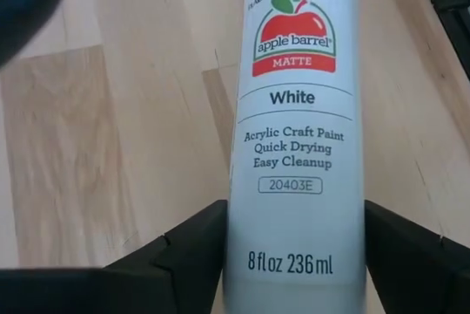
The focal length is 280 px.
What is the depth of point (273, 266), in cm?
8.1
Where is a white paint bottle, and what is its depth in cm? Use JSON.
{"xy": [294, 269], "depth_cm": 8.0}
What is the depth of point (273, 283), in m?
0.08
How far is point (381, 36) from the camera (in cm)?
15.8
